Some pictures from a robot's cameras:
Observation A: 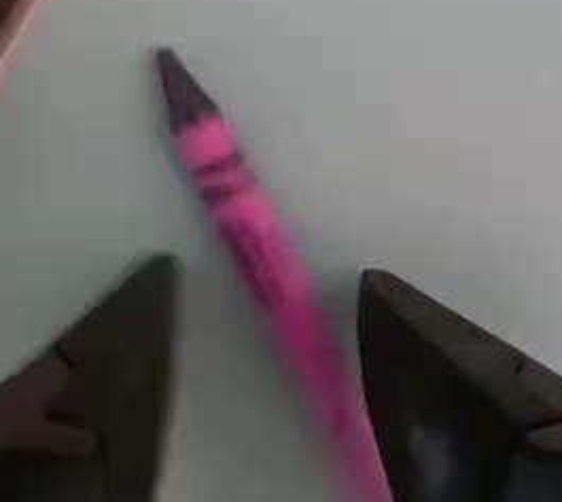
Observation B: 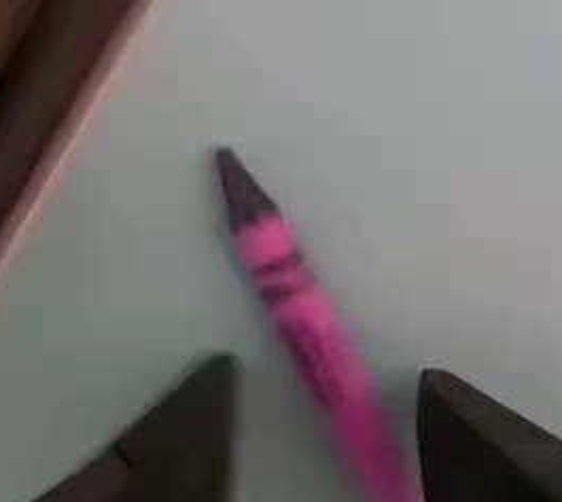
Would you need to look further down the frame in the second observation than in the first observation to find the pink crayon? yes
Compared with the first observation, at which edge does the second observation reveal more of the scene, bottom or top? top
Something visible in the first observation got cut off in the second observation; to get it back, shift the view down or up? down
